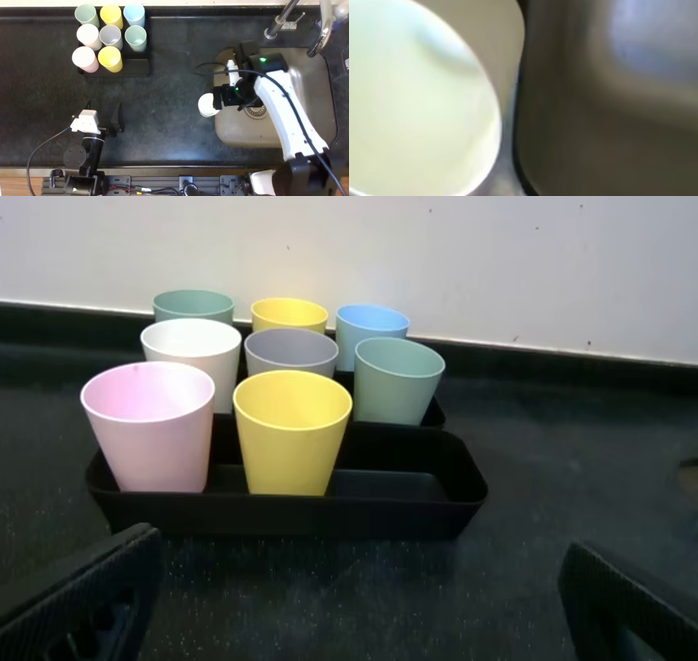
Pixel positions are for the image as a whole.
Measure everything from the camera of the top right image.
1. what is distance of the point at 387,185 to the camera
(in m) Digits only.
0.143
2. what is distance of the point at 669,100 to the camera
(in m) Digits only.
0.263
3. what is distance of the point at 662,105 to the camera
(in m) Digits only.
0.262
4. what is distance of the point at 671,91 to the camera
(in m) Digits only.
0.263
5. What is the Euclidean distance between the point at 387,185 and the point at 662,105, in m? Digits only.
0.187
